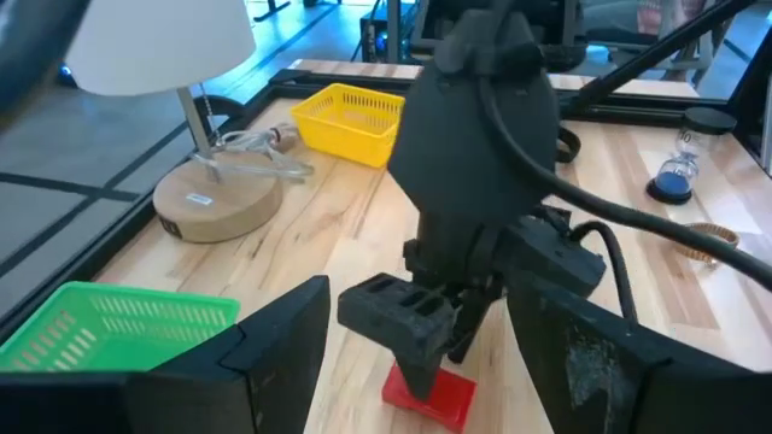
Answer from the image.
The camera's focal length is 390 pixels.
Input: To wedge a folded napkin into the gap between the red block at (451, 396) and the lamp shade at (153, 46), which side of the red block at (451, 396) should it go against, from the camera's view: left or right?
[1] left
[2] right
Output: 1
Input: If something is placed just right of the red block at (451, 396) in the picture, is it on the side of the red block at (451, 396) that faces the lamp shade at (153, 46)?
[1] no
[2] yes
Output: 1
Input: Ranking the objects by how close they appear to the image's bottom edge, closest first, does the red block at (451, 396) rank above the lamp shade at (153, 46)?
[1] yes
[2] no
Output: 1
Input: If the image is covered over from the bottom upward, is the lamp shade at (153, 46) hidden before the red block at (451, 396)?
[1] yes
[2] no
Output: 2
